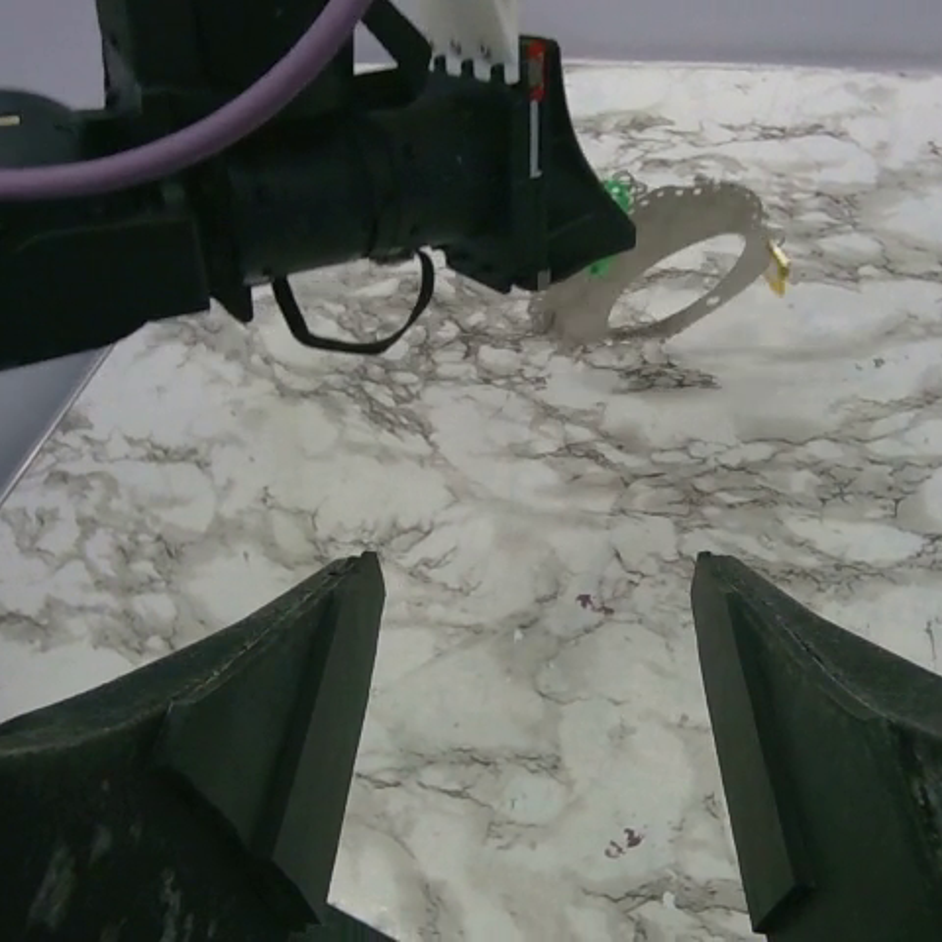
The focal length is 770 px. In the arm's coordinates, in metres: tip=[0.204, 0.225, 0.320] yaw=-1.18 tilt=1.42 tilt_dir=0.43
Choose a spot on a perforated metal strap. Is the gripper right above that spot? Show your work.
Perforated metal strap: pixel (678, 216)
Going straight down, the gripper lands at: (701, 806)
Error right in the image ~ 0.029 m, after correcting for the viewing angle (in raw pixels, the point is left of the landing spot)
Error up in the image ~ 0.268 m
Image right, in the arm's axes = (cos(yaw), sin(yaw)) = (cos(-1.18), sin(-1.18)) = (0.381, -0.925)
Image up, in the arm's axes = (-sin(yaw), cos(yaw)) = (0.925, 0.381)
Move = error right * image right + error up * image up = 0.029 * (0.381, -0.925) + 0.268 * (0.925, 0.381) = (0.259, 0.075) m
Target = tip + move = (0.204, 0.225) + (0.259, 0.075) = (0.463, 0.300) m
Distance to move = sqrt(0.259**2 + 0.075**2) = 0.270 m
Lined up (within 0.02 m)? 0.270 >= 0.02, so no
